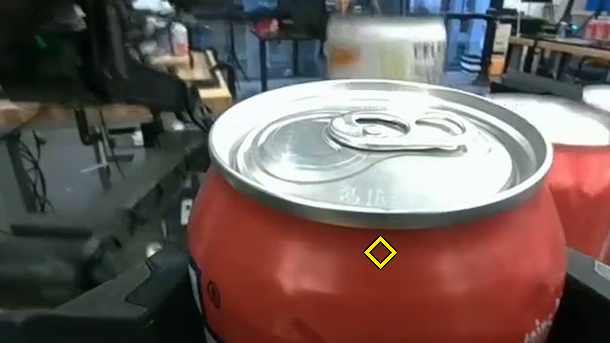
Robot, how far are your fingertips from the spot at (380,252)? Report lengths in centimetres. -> 5.2 cm
